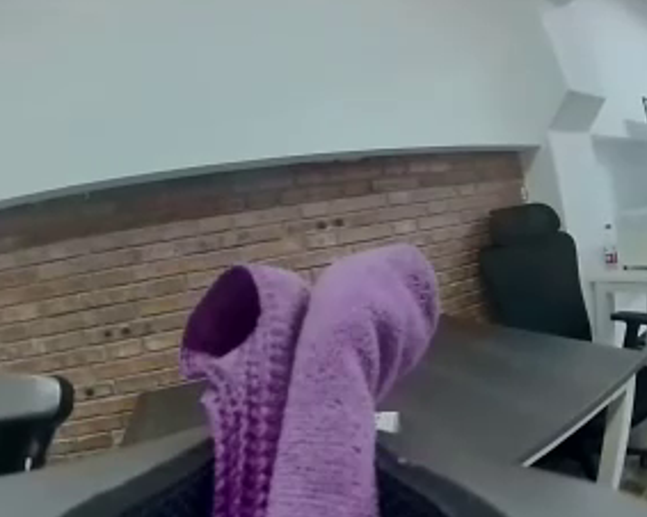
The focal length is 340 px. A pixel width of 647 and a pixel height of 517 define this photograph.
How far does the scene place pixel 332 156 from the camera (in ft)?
3.779

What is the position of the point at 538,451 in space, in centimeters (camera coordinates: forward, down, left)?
(49.6, 32.0, -36.7)

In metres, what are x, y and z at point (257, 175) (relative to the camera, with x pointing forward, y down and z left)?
(1.148, -0.287, 0.224)

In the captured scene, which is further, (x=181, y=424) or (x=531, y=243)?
(x=531, y=243)

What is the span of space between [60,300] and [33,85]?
0.673 metres

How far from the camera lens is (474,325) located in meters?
1.173

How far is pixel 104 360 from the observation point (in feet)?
3.135

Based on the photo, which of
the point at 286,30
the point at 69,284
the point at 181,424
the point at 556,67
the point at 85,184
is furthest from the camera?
the point at 556,67

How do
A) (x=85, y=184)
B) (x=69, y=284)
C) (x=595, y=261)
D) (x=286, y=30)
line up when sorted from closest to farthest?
(x=85, y=184)
(x=69, y=284)
(x=286, y=30)
(x=595, y=261)

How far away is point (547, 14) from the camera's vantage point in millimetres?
1307

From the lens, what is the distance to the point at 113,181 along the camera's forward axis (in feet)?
2.855

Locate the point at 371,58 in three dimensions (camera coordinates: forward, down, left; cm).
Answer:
(117.5, -73.4, -18.8)

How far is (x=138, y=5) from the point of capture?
857 millimetres

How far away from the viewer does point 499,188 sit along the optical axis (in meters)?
1.558

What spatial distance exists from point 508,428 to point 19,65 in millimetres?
1537

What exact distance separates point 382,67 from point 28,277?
142.8 cm

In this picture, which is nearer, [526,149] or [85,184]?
[85,184]

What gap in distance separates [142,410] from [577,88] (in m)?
2.096

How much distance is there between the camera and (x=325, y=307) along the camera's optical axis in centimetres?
9.8

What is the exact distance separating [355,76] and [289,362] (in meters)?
1.260

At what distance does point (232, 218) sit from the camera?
3.664 ft

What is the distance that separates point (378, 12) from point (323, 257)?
984 mm

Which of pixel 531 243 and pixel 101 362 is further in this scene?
pixel 531 243
